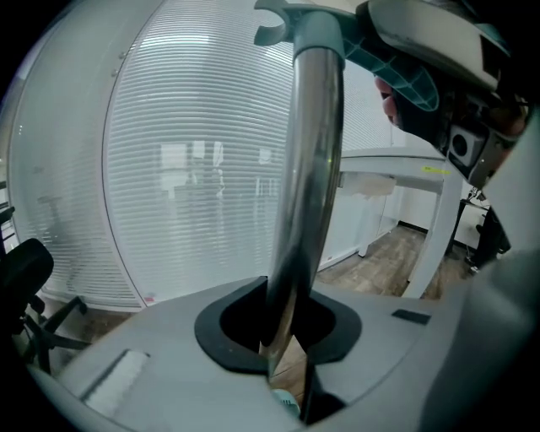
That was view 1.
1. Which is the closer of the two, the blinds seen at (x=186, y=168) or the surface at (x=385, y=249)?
blinds seen at (x=186, y=168)
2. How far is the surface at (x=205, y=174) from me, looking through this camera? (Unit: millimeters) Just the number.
460
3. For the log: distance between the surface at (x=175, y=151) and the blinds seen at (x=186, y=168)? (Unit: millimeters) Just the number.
78
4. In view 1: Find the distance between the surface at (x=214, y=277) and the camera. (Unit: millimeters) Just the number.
601
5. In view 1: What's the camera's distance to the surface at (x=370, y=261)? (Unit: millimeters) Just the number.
975
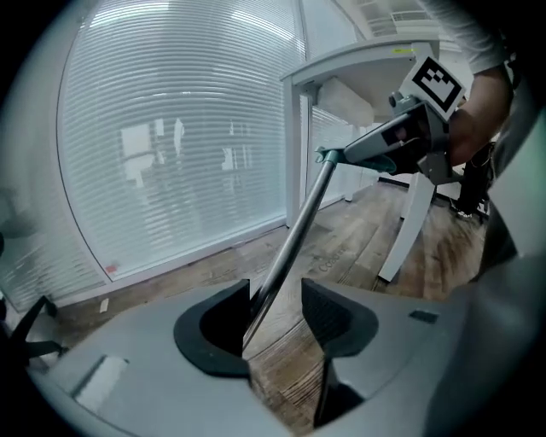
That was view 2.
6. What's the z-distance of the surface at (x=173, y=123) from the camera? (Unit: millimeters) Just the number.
318
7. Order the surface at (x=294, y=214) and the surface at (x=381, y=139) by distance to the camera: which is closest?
surface at (x=381, y=139)
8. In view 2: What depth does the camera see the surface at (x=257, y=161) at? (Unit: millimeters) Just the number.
577
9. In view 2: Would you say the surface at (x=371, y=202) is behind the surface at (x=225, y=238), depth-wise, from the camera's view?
Yes.
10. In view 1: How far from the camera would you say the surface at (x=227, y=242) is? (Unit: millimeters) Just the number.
584
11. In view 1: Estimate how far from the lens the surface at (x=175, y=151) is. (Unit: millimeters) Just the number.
381
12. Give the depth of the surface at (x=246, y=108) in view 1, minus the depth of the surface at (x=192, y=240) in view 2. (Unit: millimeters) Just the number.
-76
